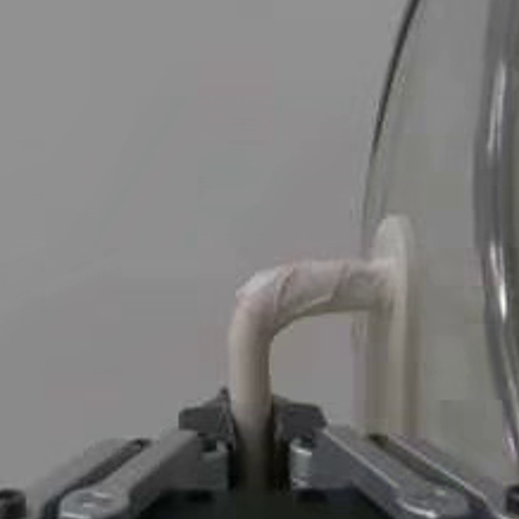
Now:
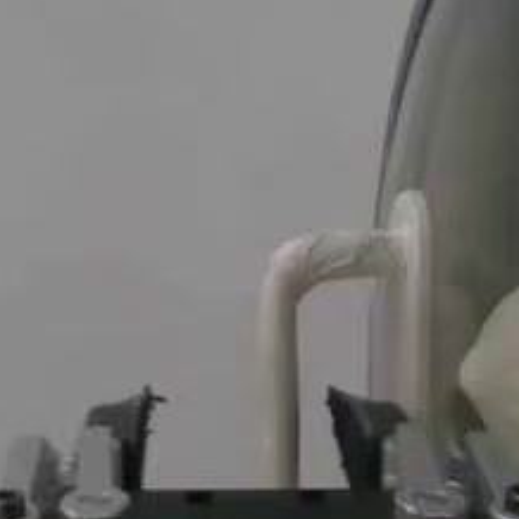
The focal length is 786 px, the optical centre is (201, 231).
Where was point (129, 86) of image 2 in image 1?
[197, 3]
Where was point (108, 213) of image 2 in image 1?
[181, 128]
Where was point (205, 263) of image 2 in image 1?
[279, 174]
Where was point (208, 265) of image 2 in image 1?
[282, 177]
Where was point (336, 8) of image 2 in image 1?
out of view
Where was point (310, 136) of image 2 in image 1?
[378, 46]
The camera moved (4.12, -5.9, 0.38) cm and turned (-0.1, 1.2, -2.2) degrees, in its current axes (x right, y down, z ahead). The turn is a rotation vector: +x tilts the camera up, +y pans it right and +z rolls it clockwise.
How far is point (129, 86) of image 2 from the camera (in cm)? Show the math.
In image 1: (197, 3)
Lens distortion: small
Without the rotation = (197, 3) rotated by (0.1, -1.2, 2.2) degrees = (189, 1)
Disparity in y = 1 − 86 = -85 px
Pixels from centre = 1 − 231 = -230 px
Depth = (focal length × move down − pixels from centre × move ahead) ÷ disparity = (786 × (-5.9) − (-230) × 0.38) ÷ (-85) = (-4637.4 − (-87.4)) ÷ (-85) = -4550 ÷ (-85) = 53.5 cm
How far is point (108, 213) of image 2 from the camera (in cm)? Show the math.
In image 1: (181, 128)
Lens distortion: small
Without the rotation = (181, 128) rotated by (0.1, -1.2, 2.2) degrees = (169, 126)
Disparity in y = 126 − 213 = -87 px
Pixels from centre = 126 − 231 = -105 px
Depth = (focal length × move down − pixels from centre × move ahead) ÷ disparity = (786 × (-5.9) − (-105) × 0.38) ÷ (-87) = (-4637.4 − (-39.9)) ÷ (-87) = -4597.5 ÷ (-87) = 52.8 cm
